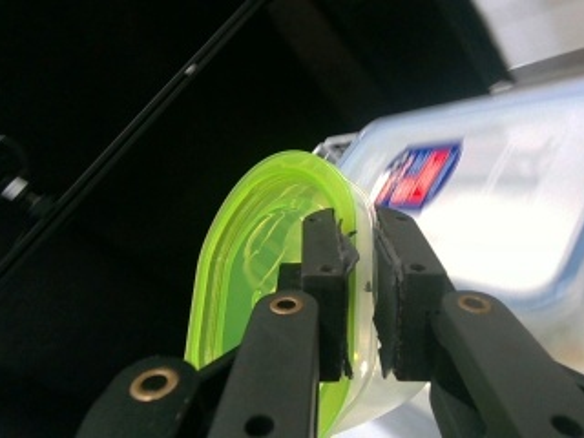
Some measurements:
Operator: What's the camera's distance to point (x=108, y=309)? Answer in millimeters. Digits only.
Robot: 1154
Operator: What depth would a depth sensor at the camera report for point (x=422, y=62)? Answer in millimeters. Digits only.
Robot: 1150
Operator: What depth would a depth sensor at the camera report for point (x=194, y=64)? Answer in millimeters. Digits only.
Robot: 1087
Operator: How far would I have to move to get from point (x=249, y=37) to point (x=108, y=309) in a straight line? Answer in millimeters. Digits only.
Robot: 870
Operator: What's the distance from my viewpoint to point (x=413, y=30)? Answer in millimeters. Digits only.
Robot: 1094
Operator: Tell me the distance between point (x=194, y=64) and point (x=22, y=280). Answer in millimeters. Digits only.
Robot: 712
